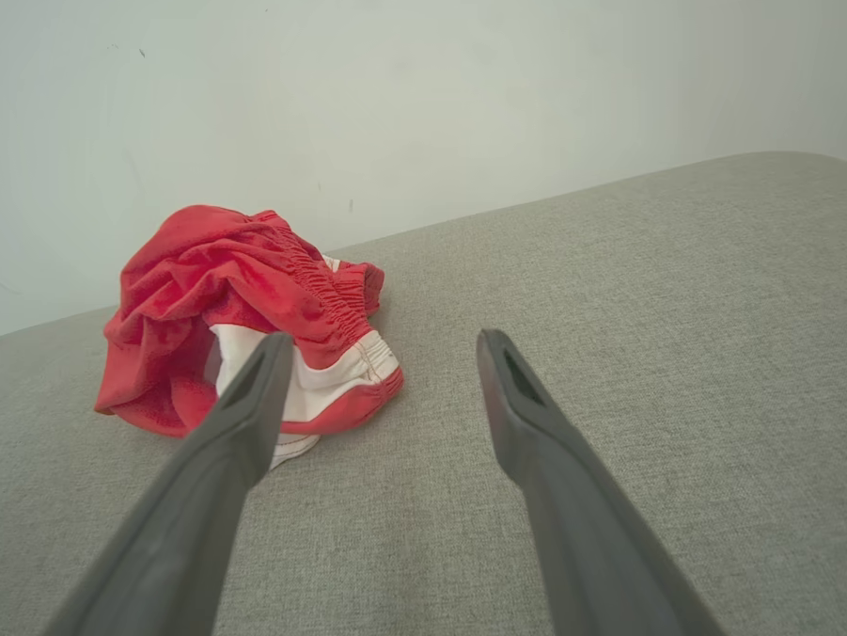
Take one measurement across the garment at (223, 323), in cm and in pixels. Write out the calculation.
True size ~ 14.6 cm
Opposite edges: (121, 297), (400, 370)
Size in pixels = sqrt((400 - 121)**2 + (370 - 297)**2) = 288 px
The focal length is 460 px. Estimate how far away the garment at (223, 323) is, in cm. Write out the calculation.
Distance from the camera = focal length * true size / size in pixels = 460 * 14.6 / 288 = 23.3 cm
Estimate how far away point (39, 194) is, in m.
0.658
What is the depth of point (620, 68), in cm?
55.2
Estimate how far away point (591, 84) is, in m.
0.563
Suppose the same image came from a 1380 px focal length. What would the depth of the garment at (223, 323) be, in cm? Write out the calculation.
Distance from the camera = focal length * true size / size in pixels = 1380 * 14.6 / 288 = 70.0 cm
